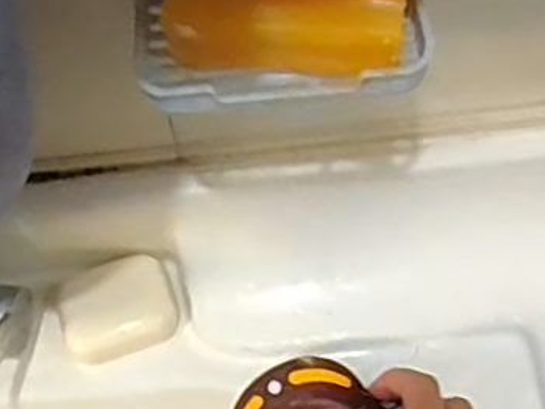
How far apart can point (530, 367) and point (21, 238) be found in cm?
33.8

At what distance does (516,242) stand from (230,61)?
0.270 metres

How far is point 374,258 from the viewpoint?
588mm

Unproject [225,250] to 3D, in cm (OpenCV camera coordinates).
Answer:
(-3.1, 3.1, 59.3)

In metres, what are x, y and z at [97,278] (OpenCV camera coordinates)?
(-0.115, 0.049, 0.591)

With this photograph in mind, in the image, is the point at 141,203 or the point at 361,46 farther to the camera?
the point at 141,203

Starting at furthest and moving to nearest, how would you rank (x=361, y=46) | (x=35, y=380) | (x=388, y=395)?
(x=35, y=380) > (x=388, y=395) > (x=361, y=46)

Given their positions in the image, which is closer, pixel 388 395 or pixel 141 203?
pixel 388 395

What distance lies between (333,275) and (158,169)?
136 mm

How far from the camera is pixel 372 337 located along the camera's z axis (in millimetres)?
597

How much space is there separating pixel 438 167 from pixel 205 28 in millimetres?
231

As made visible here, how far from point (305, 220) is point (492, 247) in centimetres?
12.3

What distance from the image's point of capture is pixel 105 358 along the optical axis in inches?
23.21

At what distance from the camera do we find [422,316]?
590 millimetres

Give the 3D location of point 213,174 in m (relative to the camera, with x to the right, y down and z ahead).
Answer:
(-0.038, -0.020, 0.576)

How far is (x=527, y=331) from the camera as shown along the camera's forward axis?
0.574 metres

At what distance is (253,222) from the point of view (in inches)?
23.02

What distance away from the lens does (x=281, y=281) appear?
599 mm

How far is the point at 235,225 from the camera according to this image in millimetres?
586

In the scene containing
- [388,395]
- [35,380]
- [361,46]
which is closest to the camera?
[361,46]

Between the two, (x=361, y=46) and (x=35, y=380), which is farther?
(x=35, y=380)

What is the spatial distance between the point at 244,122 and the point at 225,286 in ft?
0.375

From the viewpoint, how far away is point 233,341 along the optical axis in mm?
611
